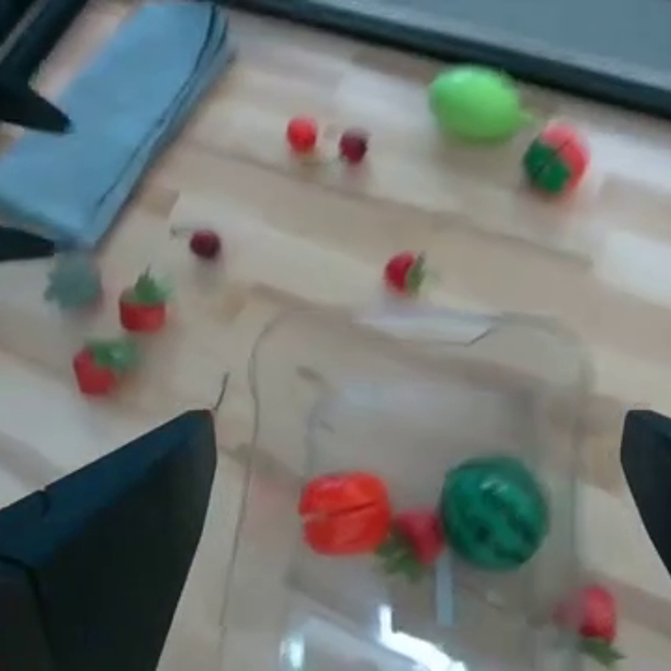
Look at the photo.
Would packing the striped melon away shrink the tally of items right of the gripper in the camera's view?
Answer:
yes
If the striped melon tows the red fruit at (343, 509) behind it, which way is the pair heading in the image, right or left?
Answer:
right
